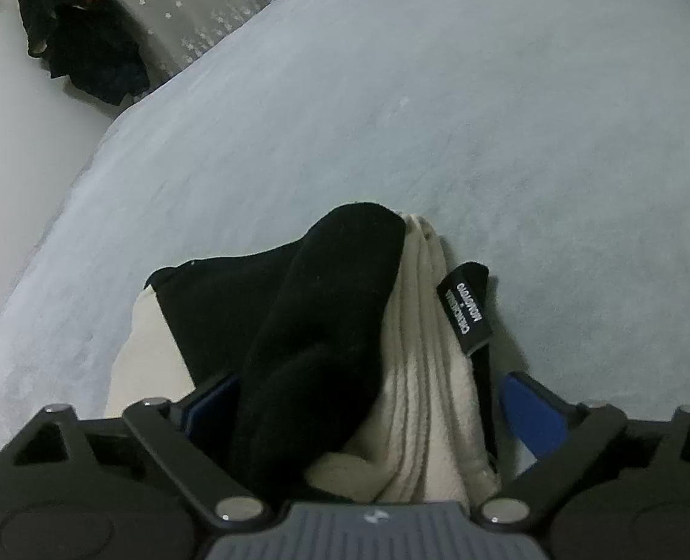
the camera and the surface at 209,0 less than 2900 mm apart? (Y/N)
Y.
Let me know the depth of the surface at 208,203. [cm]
Around 44 cm.
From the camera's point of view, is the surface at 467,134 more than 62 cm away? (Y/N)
N.
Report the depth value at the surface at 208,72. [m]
Around 1.03 m.
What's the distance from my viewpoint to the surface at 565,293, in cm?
Around 16 cm.
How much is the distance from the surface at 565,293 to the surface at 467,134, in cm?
Around 13 cm.
